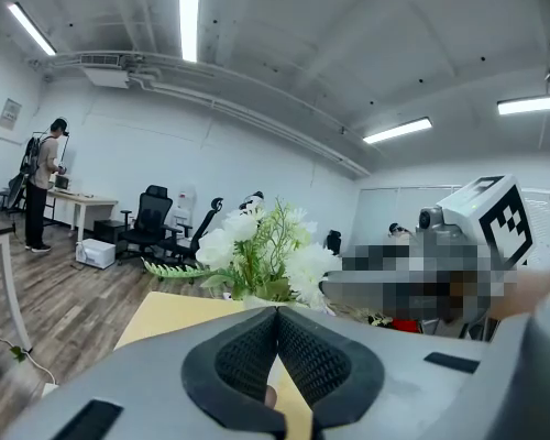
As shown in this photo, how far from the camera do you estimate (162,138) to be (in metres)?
2.782

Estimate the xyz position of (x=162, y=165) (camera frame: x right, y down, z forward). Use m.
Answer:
(-2.196, -1.076, 2.838)

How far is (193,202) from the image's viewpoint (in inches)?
118.34

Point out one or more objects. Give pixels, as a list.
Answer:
- white flowers [254,250]

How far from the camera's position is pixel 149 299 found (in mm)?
455

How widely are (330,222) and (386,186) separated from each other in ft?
5.744

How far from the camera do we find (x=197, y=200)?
3.145 metres

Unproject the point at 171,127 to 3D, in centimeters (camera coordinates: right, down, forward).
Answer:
(-209.2, -188.9, 282.5)

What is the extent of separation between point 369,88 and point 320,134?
1.563 m

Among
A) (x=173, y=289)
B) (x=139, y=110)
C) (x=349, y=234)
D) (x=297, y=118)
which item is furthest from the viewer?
(x=349, y=234)

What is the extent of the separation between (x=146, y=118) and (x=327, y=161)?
4353mm

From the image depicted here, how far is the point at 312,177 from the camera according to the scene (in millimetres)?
4122

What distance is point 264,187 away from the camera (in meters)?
3.663

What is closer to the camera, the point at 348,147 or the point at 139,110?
the point at 139,110

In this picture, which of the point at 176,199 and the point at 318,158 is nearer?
the point at 176,199

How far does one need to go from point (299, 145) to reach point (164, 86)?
3155mm

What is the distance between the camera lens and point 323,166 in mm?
4237

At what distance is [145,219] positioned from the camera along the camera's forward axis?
7.535 ft
